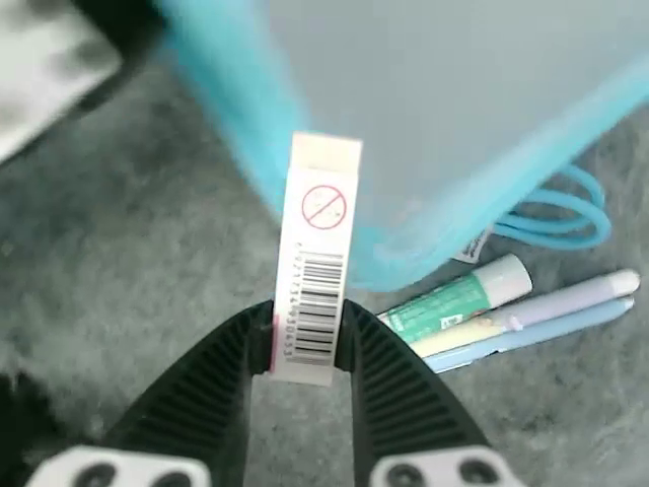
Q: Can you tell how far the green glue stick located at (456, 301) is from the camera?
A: 22.5 centimetres
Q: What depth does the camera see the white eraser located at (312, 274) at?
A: 11.6 centimetres
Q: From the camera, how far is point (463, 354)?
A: 24.7 centimetres
